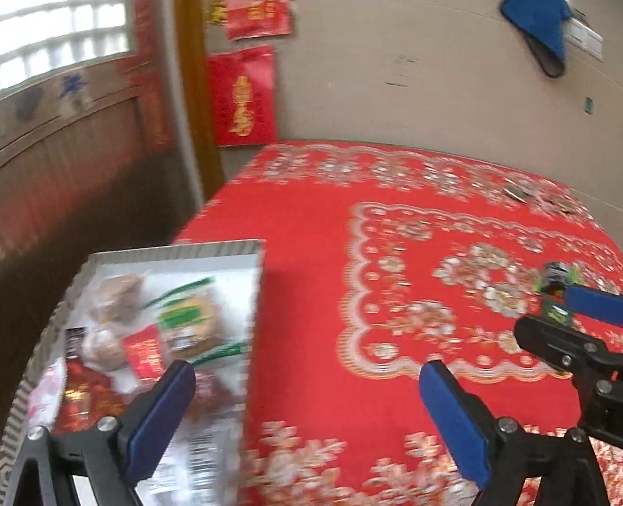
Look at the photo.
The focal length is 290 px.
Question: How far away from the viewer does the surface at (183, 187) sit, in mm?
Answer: 686

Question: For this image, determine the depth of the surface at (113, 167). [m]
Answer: 0.439

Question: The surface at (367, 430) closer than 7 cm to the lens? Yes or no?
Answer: no

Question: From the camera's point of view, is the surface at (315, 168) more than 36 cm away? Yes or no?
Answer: yes

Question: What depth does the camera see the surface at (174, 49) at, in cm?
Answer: 48.5

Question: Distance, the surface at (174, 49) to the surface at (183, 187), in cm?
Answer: 36.2

